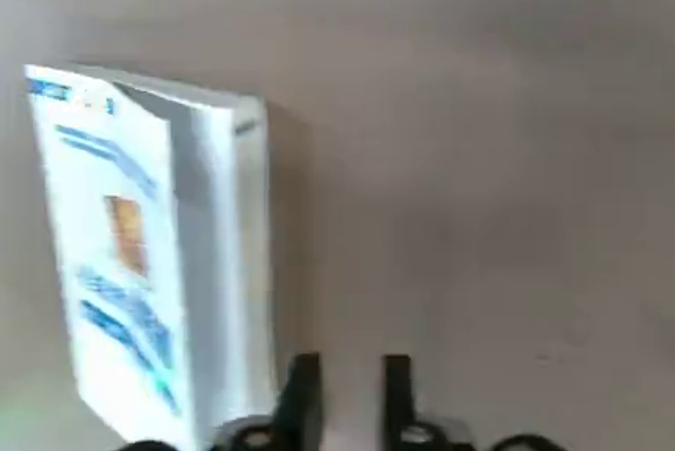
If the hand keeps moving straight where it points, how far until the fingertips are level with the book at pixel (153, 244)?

14.5 cm

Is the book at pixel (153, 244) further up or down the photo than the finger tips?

up

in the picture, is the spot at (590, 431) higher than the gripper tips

no

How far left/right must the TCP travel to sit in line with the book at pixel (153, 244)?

10.9 cm to the left

